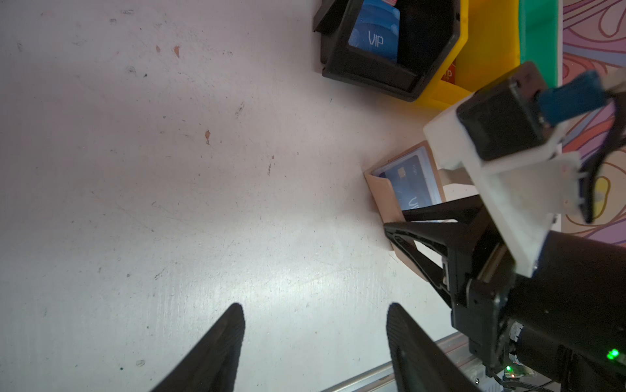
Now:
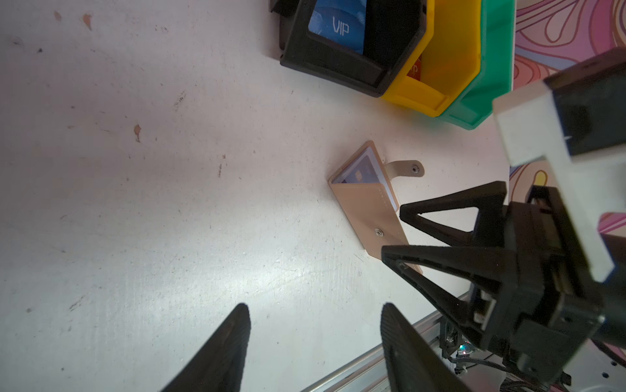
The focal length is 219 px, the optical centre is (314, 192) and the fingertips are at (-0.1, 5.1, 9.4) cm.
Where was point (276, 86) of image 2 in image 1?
[318, 96]
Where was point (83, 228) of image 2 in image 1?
[166, 212]
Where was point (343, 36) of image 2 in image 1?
[378, 47]
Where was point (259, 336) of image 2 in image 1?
[298, 323]
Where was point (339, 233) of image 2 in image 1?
[374, 233]
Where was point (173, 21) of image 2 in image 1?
[236, 46]
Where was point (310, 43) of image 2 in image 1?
[349, 55]
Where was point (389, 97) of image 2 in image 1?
[423, 101]
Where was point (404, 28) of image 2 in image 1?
[438, 36]
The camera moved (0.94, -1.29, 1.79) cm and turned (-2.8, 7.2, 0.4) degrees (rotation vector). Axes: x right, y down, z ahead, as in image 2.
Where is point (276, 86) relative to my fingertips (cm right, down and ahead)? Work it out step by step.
Same point in image 1: (318, 96)
Lens distortion: small
With the camera's turn undone = (318, 96) rotated by (2.8, -7.2, -0.4) degrees = (289, 82)
Disparity in x = 289 - 276 = 13 px
Pixels from centre = 289 - 314 = -25 px
Depth = (focal length * move right - pixels from centre * move ahead) / disparity = (219 * 0.94 - (-25) * 1.79) / 13 = (205.86 - (-44.75)) / 13 = 250.61 / 13 = 19.3 cm
Right of the camera: about -3.4 cm
Down from the camera: about -8.7 cm
Offset = (right, down, depth) - fingertips = (-3.4, -8.7, 19.3) - (-0.1, 5.1, 9.4) = (-3.3, -13.8, 9.9) cm
Would closing now pinch that exact spot? no
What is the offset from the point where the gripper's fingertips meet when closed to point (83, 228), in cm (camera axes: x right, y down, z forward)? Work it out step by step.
Same point in image 1: (166, 212)
Lens distortion: small
With the camera's turn undone = (166, 212) rotated by (2.8, -7.2, -0.4) degrees = (123, 204)
Disparity in x = 123 - 83 = 40 px
Pixels from centre = 123 - 314 = -191 px
Depth = (focal length * move right - pixels from centre * move ahead) / disparity = (219 * 0.94 - (-191) * 1.79) / 40 = (205.86 - (-341.89)) / 40 = 547.75 / 40 = 13.7 cm
Right of the camera: about -14.5 cm
Down from the camera: about 2.1 cm
Offset = (right, down, depth) - fingertips = (-14.5, 2.1, 13.7) - (-0.1, 5.1, 9.4) = (-14.4, -3.0, 4.3) cm
Would closing now pinch that exact spot? no
